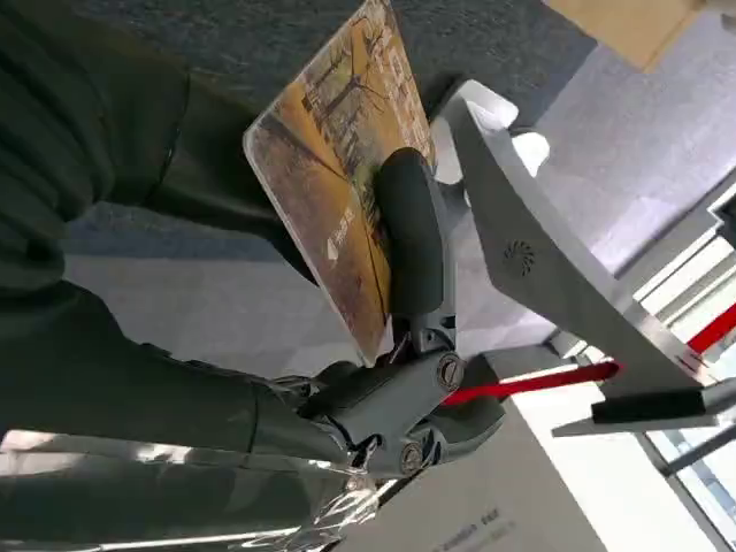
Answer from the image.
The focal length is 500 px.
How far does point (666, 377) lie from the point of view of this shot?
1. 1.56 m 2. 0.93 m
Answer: 2. 0.93 m
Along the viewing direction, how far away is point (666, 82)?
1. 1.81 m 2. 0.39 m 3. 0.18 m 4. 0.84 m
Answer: 1. 1.81 m
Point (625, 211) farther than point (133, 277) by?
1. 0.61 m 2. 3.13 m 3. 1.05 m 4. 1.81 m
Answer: 3. 1.05 m
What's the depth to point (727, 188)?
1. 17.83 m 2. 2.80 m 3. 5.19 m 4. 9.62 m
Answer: 2. 2.80 m
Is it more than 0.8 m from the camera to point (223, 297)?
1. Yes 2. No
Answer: 1. Yes
